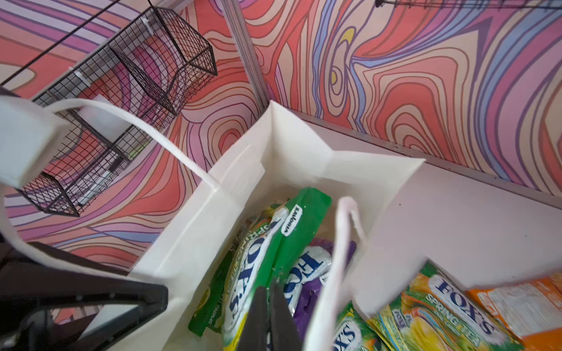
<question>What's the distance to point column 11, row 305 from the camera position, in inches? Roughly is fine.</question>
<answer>3 in</answer>
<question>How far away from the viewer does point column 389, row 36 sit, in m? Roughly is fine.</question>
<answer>0.43 m</answer>
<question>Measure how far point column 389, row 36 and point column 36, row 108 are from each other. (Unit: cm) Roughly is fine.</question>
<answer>51 cm</answer>
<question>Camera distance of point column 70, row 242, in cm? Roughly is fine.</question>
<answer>49 cm</answer>
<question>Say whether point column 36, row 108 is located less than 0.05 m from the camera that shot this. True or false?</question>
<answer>false</answer>
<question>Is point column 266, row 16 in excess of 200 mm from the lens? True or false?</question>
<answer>true</answer>
